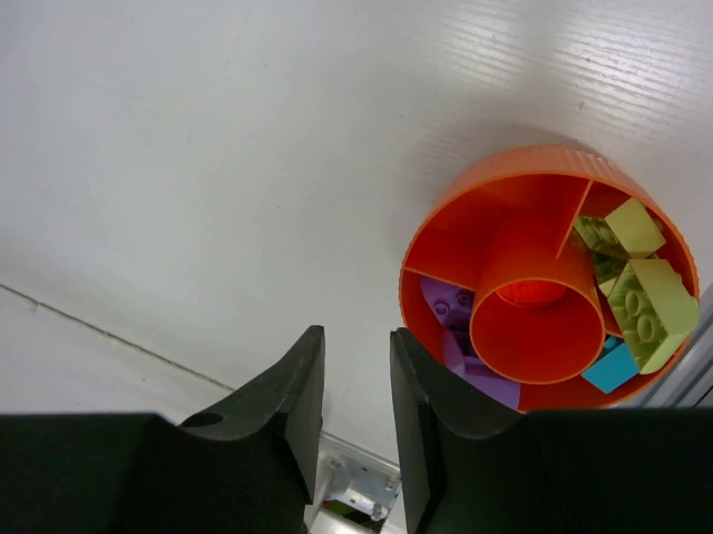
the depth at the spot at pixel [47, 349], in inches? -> 22.3 in
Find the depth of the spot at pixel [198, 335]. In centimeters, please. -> 46.6 cm
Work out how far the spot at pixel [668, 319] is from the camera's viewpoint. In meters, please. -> 0.191 m
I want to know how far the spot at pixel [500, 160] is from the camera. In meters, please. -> 0.248 m
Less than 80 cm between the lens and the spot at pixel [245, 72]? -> yep
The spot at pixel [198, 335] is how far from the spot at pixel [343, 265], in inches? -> 7.9 in
